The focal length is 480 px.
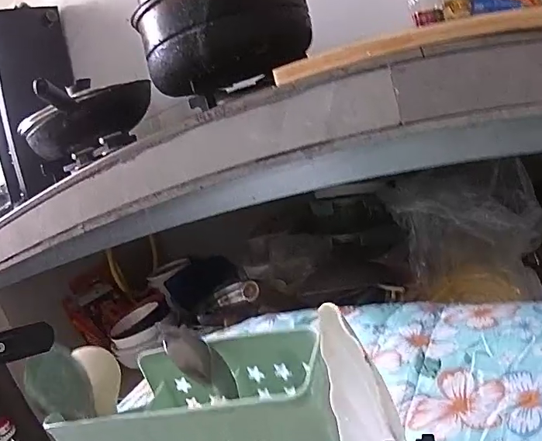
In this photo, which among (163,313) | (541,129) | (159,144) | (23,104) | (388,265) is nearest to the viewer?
(541,129)

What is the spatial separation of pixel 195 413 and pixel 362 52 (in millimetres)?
352

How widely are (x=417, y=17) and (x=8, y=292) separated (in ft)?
3.39

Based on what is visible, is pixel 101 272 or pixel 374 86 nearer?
pixel 374 86

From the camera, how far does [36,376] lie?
277 mm

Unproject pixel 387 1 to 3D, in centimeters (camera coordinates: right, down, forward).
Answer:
(20.9, -47.3, 92.3)

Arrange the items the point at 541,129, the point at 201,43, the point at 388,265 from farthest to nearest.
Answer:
the point at 388,265 → the point at 201,43 → the point at 541,129

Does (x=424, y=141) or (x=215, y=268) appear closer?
(x=424, y=141)

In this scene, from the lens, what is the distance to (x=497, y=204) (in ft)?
1.72

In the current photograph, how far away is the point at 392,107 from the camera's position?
423 millimetres

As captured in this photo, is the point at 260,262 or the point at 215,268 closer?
the point at 260,262

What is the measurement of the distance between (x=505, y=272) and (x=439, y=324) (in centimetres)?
25.1

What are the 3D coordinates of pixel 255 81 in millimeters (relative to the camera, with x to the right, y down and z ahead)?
(-36, -234, 784)

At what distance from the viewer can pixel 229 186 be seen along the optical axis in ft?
1.82

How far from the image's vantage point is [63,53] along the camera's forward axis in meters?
1.35

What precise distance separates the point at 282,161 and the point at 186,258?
910mm

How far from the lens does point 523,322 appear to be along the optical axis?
1.266 ft

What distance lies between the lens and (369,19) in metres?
0.95

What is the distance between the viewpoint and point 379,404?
0.12 meters

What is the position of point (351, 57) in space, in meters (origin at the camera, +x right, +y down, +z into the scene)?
(0.068, -0.159, 0.440)

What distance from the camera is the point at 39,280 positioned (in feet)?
3.50

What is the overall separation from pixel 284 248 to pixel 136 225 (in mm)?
399

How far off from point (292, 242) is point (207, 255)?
16.70 inches
